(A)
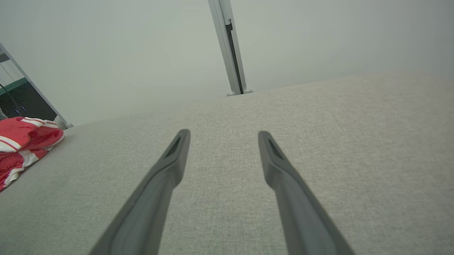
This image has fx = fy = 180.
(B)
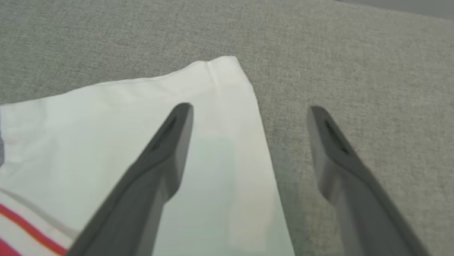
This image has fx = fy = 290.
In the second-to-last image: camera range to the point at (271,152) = 8.7 cm
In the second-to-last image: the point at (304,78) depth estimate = 64.6 cm
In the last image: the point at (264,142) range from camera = 15.2 cm
